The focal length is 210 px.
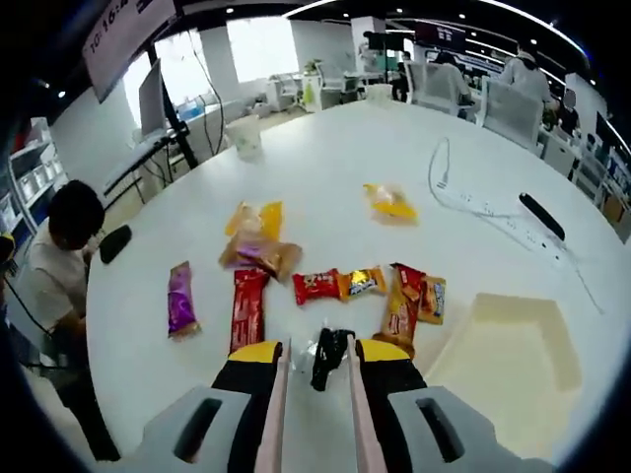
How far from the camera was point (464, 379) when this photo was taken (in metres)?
0.108

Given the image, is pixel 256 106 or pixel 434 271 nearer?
pixel 434 271

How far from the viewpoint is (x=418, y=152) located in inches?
13.81

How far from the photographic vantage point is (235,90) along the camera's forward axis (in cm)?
332.2

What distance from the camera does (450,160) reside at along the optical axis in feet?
1.068

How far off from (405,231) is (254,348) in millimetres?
195

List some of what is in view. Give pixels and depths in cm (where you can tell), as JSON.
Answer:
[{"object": "container", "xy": [513, 355]}, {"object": "dark snack", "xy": [324, 355], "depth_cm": 14.3}]

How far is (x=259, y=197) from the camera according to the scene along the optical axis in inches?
11.74

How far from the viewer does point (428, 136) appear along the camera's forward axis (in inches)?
16.17

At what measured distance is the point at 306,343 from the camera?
156 millimetres

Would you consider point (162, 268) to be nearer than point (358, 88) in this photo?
Yes

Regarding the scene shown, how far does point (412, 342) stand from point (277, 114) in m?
4.583

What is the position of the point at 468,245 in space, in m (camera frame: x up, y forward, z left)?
(-0.002, 0.195, -0.171)

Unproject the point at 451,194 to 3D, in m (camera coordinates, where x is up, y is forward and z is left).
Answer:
(0.073, 0.256, -0.193)

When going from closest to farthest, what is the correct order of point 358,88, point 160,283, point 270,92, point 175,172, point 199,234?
point 160,283 < point 199,234 < point 175,172 < point 358,88 < point 270,92

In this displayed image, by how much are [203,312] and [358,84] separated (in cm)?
392.2

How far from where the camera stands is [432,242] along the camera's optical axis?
8.09 inches

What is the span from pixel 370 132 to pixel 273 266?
407 mm
